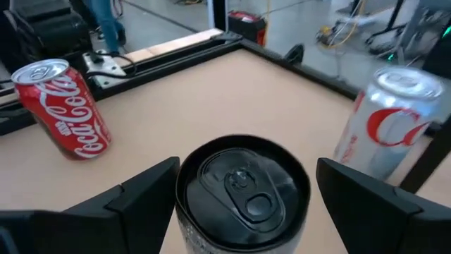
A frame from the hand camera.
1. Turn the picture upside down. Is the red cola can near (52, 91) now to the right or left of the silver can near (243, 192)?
right
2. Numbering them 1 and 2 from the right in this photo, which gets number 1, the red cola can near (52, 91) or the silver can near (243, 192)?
the silver can
